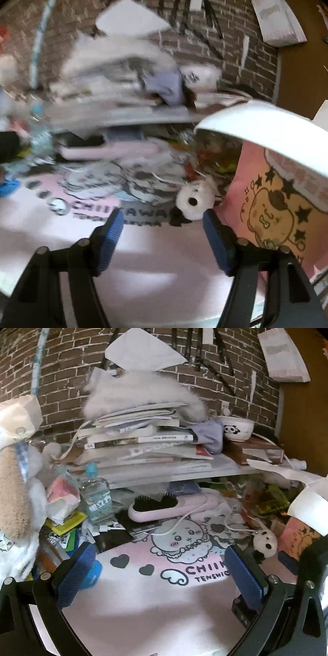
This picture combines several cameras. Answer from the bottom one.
Is the pink hairbrush at pixel (171, 507) more in the foreground than the spot at pixel (75, 381)?
=> Yes.
How far from the camera would you say the panda bowl at pixel (236, 429) is?
=> About 34.8 centimeters.
Camera distance of the mat at pixel (148, 605)?
=> About 15.5 centimeters.
What's the distance from my viewpoint to the spot at pixel (156, 590)?
=> About 17.5 centimeters.
If you measured straight from the mat at pixel (148, 605) to the pink hairbrush at pixel (171, 507) with a ruler, what would you get?
=> About 18.1 centimeters.
